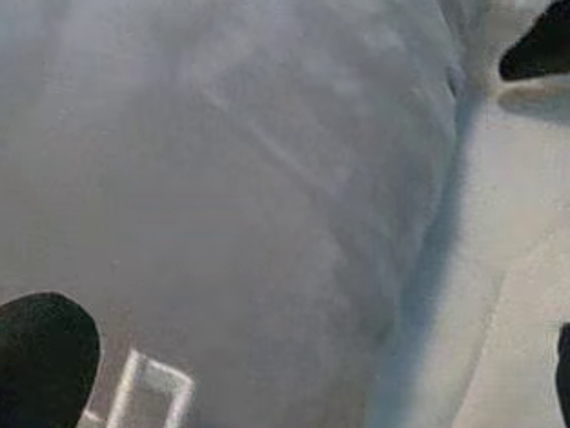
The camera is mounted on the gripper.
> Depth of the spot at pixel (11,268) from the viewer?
16.7cm.
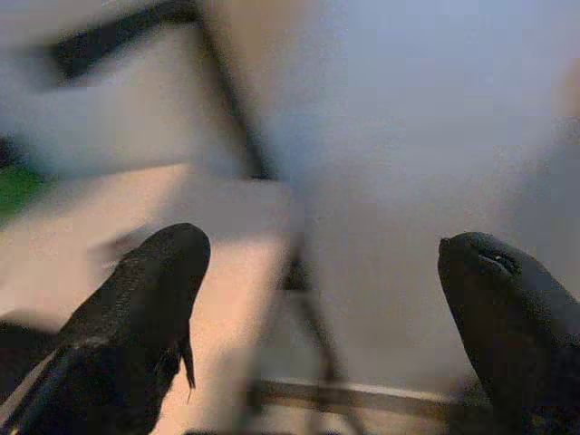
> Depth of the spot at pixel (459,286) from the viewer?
9.0cm.
